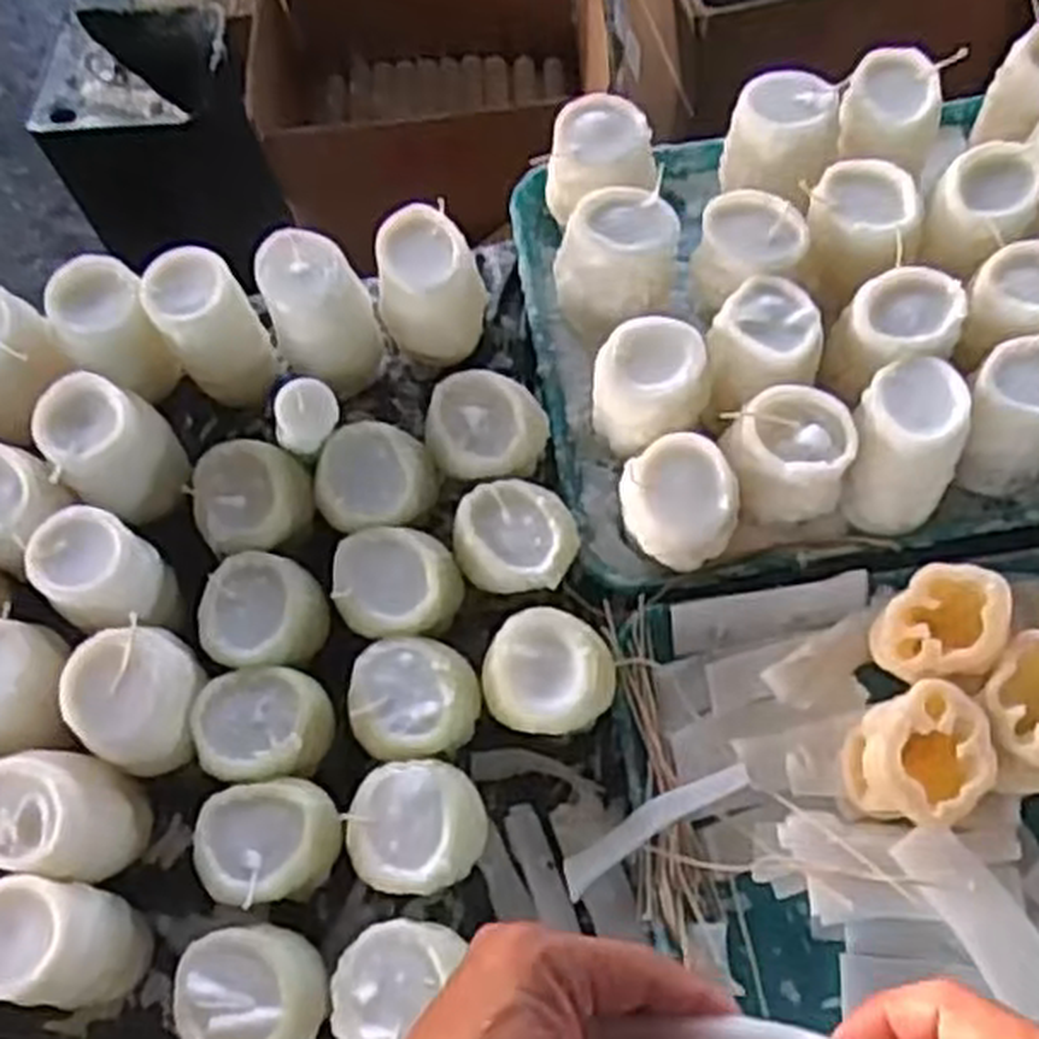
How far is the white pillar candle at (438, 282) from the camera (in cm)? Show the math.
Endpoints: (426, 203), (437, 365)
Real span ~ 11.0 cm
Span in the image = sqrt((437 - 426)**2 + (365 - 203)**2) = 162 px
Focal length ~ 1060 px
Distance = focal length * real span / span in the image = 1060 * 11.0 / 162 = 72.0 cm
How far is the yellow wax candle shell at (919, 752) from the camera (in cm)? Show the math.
Endpoints: (840, 756), (997, 756)
Real span ~ 8.6 cm
Span in the image = 997 - 840 = 157 px
Distance = focal length * real span / span in the image = 1060 * 8.6 / 157 = 58.1 cm
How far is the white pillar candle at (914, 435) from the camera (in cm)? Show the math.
Endpoints: (921, 355), (895, 536)
Real span ~ 11.4 cm
Span in the image = sqrt((921 - 895)**2 + (536 - 355)**2) = 183 px
Distance = focal length * real span / span in the image = 1060 * 11.4 / 183 = 66.0 cm
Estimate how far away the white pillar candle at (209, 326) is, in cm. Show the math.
Endpoints: (164, 253), (259, 404)
Real span ~ 12.1 cm
Span in the image = sqrt((259 - 164)**2 + (404 - 253)**2) = 178 px
Distance = focal length * real span / span in the image = 1060 * 12.1 / 178 = 72.1 cm
